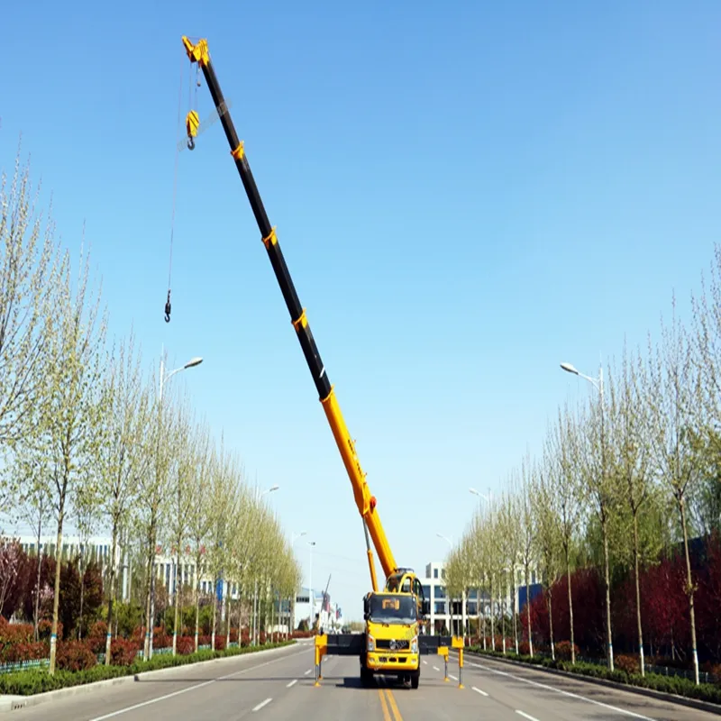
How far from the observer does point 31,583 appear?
56812mm

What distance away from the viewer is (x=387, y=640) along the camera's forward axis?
1048 inches

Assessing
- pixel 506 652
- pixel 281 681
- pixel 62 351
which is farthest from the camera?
pixel 506 652

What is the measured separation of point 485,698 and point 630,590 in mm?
19576

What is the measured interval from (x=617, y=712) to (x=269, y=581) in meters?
55.2

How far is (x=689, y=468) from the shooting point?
93.5ft

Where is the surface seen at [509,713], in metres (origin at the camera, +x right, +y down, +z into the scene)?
(3.36, 7.94, 20.53)

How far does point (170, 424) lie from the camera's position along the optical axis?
39.3m

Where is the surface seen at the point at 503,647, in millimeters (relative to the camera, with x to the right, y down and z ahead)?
(9560, 19211, 61062)

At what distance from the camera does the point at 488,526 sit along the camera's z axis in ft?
216

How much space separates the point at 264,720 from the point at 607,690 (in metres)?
15.1

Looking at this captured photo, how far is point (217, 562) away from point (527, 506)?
1846 centimetres

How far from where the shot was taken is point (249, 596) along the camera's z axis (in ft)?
225

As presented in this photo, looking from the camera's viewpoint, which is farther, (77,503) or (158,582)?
(158,582)

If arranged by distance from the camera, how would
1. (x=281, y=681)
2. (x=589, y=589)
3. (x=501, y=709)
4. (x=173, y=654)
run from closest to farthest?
(x=501, y=709) → (x=281, y=681) → (x=173, y=654) → (x=589, y=589)

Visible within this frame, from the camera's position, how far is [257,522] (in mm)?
63406

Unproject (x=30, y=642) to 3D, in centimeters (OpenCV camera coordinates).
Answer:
(-1298, 1106, 3584)

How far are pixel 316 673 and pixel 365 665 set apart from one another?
5.79m

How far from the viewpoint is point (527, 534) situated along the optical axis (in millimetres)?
53156

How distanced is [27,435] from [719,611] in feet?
81.3

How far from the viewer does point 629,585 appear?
42.8m

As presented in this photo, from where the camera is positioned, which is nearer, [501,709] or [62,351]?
[501,709]

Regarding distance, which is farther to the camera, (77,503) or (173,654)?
(173,654)
